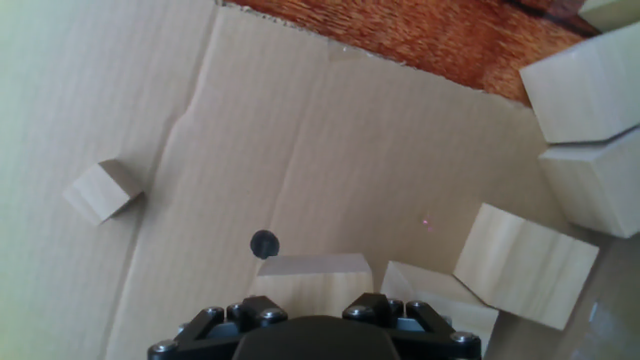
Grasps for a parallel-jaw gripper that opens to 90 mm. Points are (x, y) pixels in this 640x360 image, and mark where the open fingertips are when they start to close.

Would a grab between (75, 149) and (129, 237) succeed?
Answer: Yes

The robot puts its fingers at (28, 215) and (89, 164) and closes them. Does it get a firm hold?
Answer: No

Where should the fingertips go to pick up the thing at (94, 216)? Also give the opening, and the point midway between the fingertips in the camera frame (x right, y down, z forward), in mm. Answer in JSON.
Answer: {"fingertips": [[77, 151], [145, 223]], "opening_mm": 64, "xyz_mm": [-144, 8, 309]}

